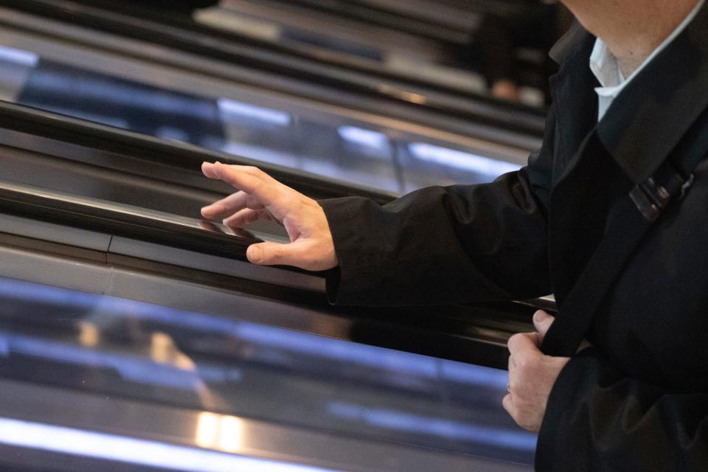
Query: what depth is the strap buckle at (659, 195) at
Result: Seen from the camera, the strap buckle at (659, 195) lies at a depth of 1.36 m.
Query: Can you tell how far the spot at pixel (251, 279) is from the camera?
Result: In camera coordinates, the spot at pixel (251, 279) has a depth of 1.52 m.
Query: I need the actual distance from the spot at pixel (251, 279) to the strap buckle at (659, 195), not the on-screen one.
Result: The straight-line distance between the spot at pixel (251, 279) and the strap buckle at (659, 195) is 0.49 m.
